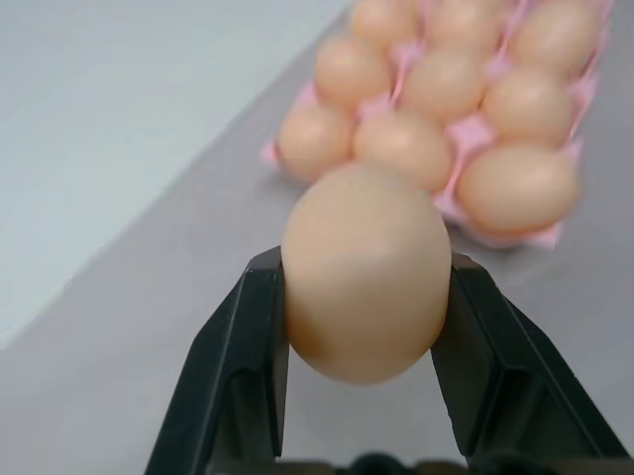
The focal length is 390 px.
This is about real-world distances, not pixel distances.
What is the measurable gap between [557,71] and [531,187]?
0.08 m

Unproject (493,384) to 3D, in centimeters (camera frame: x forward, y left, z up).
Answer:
(6.4, -2.9, -2.4)

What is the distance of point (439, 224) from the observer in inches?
3.17

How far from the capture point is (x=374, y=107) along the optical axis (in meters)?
0.18

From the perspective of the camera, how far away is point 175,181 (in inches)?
8.51

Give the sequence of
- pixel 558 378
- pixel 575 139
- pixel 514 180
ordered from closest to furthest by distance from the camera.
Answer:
pixel 558 378
pixel 514 180
pixel 575 139

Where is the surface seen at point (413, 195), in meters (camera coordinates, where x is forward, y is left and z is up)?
(0.081, -0.020, 0.009)

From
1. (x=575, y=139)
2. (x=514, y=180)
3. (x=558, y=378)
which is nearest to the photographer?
(x=558, y=378)

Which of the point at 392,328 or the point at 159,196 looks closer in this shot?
the point at 392,328

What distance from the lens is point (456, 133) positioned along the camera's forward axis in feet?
0.57

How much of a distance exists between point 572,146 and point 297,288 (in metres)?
0.15

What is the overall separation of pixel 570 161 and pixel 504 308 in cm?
10.7

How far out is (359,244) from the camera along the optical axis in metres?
0.07

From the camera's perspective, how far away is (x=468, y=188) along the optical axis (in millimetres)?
159

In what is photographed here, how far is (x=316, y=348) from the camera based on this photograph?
0.08m

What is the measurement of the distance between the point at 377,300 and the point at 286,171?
11.7 centimetres

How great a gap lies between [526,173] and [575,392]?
0.336 feet

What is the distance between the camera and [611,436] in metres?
0.06

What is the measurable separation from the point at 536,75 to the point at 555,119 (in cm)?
2.3

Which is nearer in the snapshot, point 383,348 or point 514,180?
point 383,348

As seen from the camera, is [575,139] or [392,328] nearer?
[392,328]

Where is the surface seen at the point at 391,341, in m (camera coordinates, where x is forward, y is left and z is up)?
(0.076, -0.014, -0.020)

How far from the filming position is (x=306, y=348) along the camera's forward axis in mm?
81
